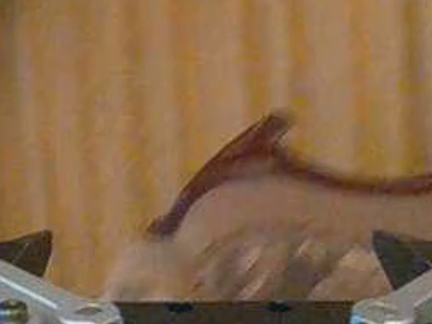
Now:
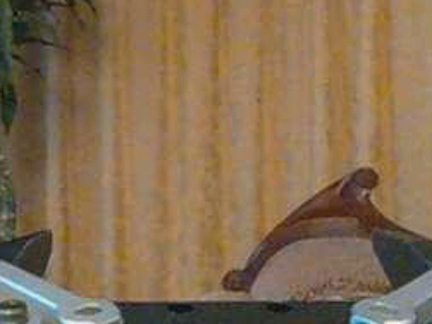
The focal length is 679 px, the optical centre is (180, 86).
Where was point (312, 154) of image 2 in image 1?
[230, 96]
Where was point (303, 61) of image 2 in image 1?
[217, 5]
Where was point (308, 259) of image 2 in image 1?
[228, 203]
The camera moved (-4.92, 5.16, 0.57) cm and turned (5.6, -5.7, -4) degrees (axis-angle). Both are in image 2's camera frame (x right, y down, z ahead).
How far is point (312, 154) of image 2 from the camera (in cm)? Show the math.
Match in image 1: (230, 96)
Lens distortion: small
With the camera's turn undone = (230, 96) rotated by (-5.6, 5.7, 4) degrees = (296, 169)
Disparity in x = 296 - 312 = -16 px
Pixels from centre = 296 - 180 = 116 px
Depth = (focal length · move right - pixels from centre · move ahead) / disparity = (679 · (-4.92) - 116 · 0.57) / (-16) = (-3340.68 - 66.12) / (-16) = -3406.8 / (-16) = 212.9 cm
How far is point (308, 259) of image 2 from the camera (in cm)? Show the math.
Match in image 1: (228, 203)
Lens distortion: small
With the camera's turn undone = (228, 203) rotated by (-5.6, 5.7, 4) degrees = (287, 280)
Disparity in x = 287 - 308 = -21 px
Pixels from centre = 287 - 180 = 107 px
Depth = (focal length · move right - pixels from centre · move ahead) / disparity = (679 · (-4.92) - 107 · 0.57) / (-21) = (-3340.68 - 60.99) / (-21) = -3401.67 / (-21) = 162.0 cm
